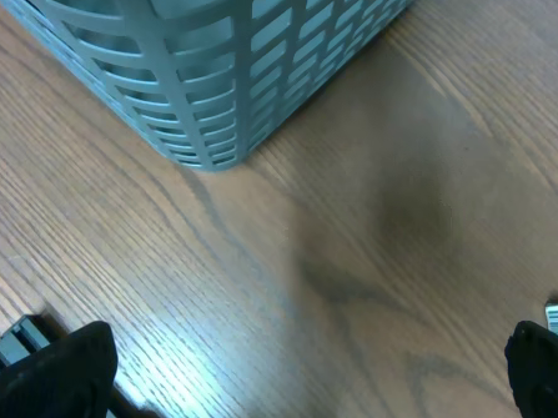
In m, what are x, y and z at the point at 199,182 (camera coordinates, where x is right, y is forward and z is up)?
(-0.068, 0.354, 0.022)

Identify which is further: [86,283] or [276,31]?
[86,283]

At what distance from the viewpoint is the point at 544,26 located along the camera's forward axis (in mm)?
416

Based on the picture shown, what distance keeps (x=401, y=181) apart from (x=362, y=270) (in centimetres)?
9.0

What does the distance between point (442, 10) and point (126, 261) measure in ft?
1.30

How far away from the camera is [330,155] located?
36.6cm

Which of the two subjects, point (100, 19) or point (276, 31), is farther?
point (276, 31)

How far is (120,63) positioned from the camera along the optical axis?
0.559ft

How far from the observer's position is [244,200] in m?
0.35

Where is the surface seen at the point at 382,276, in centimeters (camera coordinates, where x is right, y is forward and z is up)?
(8.8, 33.8, -5.7)

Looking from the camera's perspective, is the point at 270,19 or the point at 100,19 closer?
the point at 100,19

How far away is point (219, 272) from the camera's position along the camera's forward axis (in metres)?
0.34

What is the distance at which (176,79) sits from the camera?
7.00 inches

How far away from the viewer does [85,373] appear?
3.50 inches

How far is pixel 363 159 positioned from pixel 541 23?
267 millimetres

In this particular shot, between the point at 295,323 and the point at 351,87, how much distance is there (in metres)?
0.22

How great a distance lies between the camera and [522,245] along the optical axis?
350 mm

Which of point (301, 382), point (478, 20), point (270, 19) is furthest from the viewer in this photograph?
point (478, 20)

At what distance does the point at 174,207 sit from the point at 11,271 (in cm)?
13.1

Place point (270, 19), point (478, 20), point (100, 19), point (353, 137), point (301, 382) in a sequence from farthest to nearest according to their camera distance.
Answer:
point (478, 20), point (353, 137), point (301, 382), point (270, 19), point (100, 19)

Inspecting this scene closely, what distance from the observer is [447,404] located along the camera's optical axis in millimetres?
313

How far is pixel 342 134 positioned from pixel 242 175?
0.10m

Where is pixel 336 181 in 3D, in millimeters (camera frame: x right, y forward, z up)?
(52, 359, 24)
